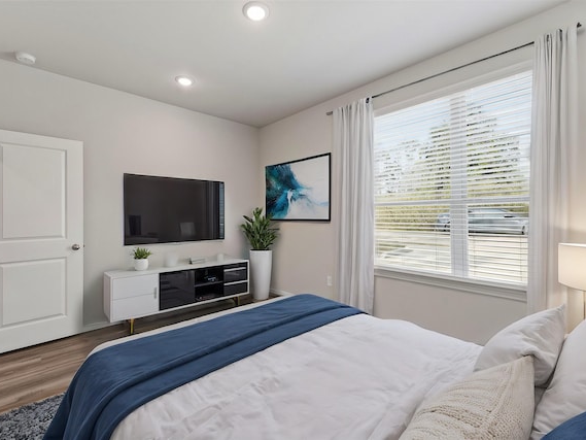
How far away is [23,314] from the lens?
2.58 meters

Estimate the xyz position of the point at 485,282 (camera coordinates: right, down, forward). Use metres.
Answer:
(1.58, 0.52, 2.46)

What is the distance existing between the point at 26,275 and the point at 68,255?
0.35m

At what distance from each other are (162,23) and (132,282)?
236cm

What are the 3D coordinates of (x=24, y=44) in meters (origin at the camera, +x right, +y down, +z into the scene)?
(-2.25, -1.47, 2.37)

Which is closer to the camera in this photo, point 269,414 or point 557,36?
point 269,414

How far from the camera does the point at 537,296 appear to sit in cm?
214

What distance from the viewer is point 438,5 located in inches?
80.9

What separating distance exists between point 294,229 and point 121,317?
2.29m

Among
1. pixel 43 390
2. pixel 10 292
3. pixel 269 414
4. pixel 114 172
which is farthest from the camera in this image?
pixel 114 172

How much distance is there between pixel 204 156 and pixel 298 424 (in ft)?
11.9

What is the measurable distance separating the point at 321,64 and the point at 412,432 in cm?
289

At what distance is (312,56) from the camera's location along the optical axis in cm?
264

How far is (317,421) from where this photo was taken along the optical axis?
0.90 metres

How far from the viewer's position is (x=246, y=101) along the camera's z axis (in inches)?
142

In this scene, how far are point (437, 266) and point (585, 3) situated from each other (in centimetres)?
211

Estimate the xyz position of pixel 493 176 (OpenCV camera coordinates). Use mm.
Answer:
(1620, -350, 2423)

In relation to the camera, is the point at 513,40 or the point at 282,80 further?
the point at 282,80

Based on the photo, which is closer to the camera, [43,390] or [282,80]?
[43,390]

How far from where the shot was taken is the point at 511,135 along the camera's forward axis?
234cm

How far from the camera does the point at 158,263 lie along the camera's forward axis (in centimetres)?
350

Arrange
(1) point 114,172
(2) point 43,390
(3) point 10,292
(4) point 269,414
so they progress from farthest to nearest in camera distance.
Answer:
1. (1) point 114,172
2. (3) point 10,292
3. (2) point 43,390
4. (4) point 269,414

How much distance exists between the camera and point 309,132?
152 inches
